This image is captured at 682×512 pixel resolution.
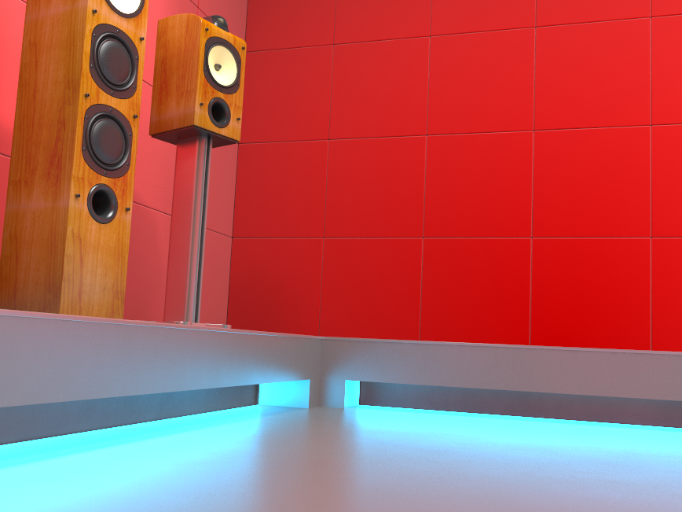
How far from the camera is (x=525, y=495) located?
1092mm

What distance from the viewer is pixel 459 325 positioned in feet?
10.5

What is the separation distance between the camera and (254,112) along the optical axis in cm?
367

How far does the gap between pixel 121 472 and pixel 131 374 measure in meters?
0.32

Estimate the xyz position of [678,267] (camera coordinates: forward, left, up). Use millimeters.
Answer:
(2955, -1438, -50)

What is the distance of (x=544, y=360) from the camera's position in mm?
2307

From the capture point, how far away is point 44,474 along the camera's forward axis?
3.55 ft

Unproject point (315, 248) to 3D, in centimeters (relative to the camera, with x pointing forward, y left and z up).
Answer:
(346, 13, 3)

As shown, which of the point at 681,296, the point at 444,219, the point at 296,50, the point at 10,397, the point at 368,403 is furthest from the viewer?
the point at 296,50

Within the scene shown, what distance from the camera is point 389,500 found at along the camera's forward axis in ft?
3.31

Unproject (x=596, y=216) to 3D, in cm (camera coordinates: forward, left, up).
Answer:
(308, -113, 17)

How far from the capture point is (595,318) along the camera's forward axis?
119 inches

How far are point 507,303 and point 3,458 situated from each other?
236cm

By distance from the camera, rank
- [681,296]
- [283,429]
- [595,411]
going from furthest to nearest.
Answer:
[681,296]
[595,411]
[283,429]

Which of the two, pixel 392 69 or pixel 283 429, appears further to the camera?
pixel 392 69

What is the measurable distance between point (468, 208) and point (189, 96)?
4.96 feet

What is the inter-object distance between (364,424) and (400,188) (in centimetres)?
161

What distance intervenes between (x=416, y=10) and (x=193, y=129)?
170 centimetres

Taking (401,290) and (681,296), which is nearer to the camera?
(681,296)

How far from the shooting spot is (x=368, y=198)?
3416mm

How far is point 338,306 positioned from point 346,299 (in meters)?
0.06

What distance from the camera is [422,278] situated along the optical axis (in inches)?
129

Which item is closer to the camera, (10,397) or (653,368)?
(10,397)
